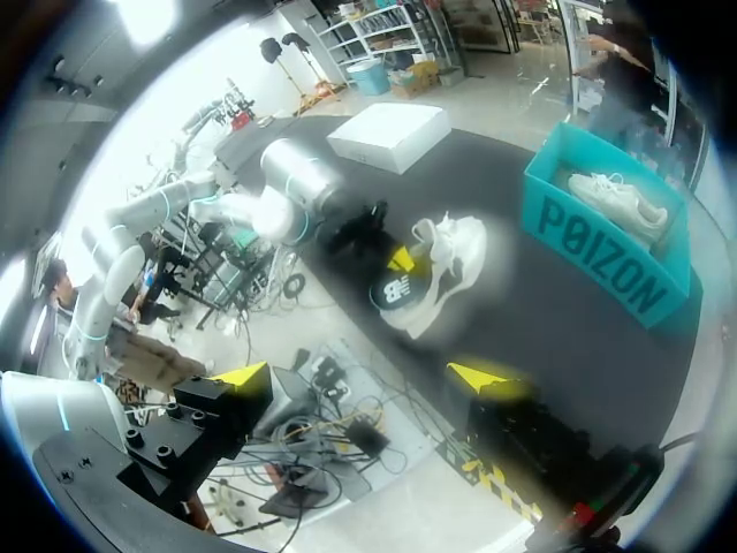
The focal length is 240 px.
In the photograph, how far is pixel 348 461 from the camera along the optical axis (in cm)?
88.8

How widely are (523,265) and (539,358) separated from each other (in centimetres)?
19.1

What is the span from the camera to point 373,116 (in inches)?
30.37

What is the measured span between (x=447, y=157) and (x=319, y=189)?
47.1 cm

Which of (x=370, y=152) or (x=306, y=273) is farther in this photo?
(x=306, y=273)

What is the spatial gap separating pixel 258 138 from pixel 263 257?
3.610 feet

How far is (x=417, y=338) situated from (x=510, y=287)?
212 millimetres

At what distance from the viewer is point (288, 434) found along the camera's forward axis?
0.932 meters

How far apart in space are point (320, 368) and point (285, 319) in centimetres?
60.9

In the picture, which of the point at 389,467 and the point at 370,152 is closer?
the point at 370,152

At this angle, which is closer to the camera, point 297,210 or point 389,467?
point 297,210

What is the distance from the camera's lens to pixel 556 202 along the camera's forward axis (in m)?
0.306

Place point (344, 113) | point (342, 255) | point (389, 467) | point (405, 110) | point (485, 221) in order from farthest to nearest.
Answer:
point (344, 113)
point (389, 467)
point (405, 110)
point (342, 255)
point (485, 221)

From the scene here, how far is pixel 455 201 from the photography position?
1.843 feet

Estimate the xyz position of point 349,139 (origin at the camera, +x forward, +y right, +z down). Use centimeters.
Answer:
(74.2, -3.7, -48.2)

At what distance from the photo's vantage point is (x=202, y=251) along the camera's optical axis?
1.827 meters

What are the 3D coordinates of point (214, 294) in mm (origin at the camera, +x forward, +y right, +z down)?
(1903, -1303, 132)

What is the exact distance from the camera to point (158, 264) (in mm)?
1638

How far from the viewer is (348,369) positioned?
116.7 cm

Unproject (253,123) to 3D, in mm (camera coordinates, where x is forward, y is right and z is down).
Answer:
(2442, -1366, -2001)

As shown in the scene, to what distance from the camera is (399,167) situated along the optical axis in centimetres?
67.1

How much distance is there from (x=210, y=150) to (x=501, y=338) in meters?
4.673

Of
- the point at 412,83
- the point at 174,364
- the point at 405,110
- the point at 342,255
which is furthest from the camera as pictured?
the point at 412,83
